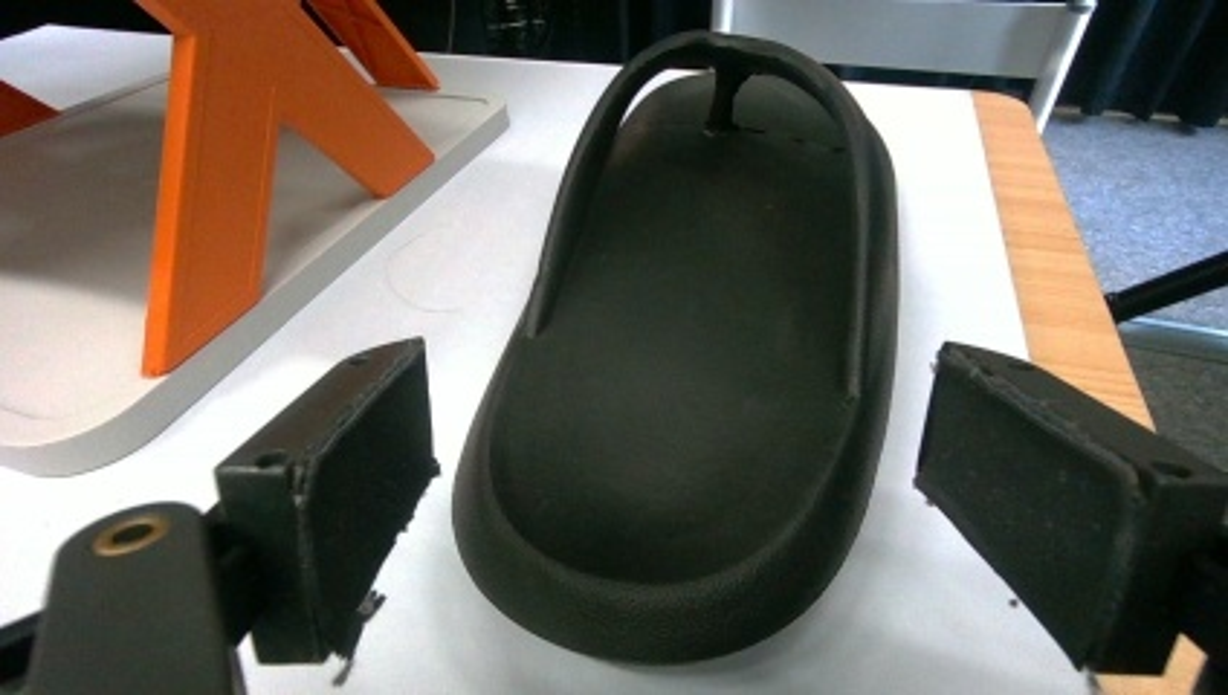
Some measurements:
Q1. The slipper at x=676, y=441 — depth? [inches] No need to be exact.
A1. About 6in.

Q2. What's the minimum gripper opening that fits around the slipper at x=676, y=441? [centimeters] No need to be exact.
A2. Around 9cm across.

